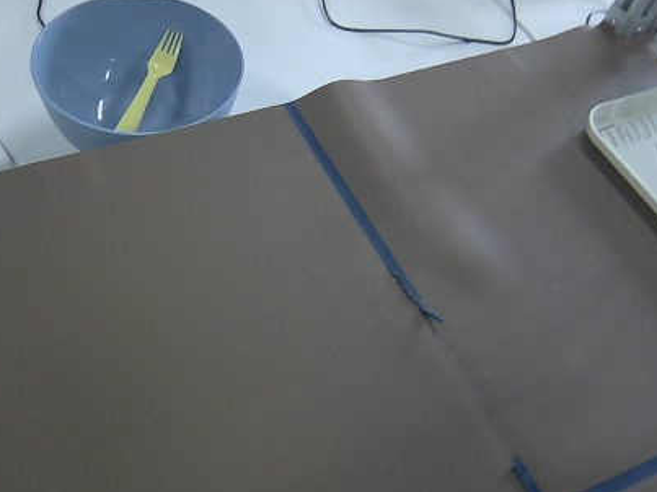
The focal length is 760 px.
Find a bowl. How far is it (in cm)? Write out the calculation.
Position in the image: (90, 56)
Opposite edges: (36, 87), (235, 40)
Apparent size = sqrt((235 - 36)^2 + (87 - 40)^2) = 204 px
Real size ≈ 19.3 cm
Depth = focal length * real size / apparent size = 760 * 19.3 / 204 = 71.9 cm
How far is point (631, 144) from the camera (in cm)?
68.2
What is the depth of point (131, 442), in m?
0.487
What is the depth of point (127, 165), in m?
0.616
